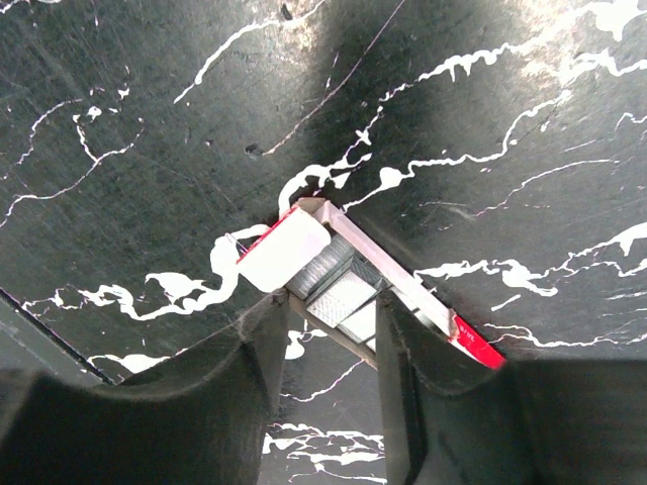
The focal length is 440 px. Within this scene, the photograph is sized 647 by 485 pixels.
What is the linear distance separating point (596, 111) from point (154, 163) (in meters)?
0.13

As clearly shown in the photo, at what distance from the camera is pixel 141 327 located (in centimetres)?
19.7

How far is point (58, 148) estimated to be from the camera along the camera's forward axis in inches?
5.91

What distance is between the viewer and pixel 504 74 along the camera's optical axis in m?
0.11

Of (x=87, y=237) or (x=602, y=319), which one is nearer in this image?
(x=602, y=319)

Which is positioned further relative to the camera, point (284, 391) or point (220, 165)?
point (284, 391)

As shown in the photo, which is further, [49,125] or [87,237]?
[87,237]

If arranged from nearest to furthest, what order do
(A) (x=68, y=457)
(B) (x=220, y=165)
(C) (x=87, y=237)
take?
(A) (x=68, y=457)
(B) (x=220, y=165)
(C) (x=87, y=237)

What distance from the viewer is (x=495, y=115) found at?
0.12 metres

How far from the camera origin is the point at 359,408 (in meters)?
0.20

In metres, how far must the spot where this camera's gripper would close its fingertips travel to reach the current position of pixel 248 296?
0.04

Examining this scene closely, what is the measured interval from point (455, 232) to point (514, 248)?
2.0cm

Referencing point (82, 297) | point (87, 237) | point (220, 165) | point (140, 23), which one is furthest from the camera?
point (82, 297)

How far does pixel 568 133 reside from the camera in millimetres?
115

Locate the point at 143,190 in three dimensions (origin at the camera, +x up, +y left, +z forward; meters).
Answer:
(0.018, 0.061, 0.154)

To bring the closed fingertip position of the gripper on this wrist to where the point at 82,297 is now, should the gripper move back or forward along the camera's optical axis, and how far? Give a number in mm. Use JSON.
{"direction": "forward", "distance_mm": 43}

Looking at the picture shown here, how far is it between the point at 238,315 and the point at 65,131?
0.09 metres

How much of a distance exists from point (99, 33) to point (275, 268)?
83 millimetres

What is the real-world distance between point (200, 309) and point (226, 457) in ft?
0.36

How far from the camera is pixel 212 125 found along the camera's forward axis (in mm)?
135

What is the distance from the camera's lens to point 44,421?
0.04 m

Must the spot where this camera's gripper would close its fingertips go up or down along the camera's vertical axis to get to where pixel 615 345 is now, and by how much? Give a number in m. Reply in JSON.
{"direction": "down", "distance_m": 0.019}

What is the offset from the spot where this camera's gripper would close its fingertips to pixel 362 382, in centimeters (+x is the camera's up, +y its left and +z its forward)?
(-4.3, -1.5, 4.3)

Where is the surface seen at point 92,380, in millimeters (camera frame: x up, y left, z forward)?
(-73, 121, 237)

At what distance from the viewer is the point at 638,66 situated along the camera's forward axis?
103 mm

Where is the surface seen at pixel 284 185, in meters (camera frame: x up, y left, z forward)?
(0.018, 0.012, 0.142)
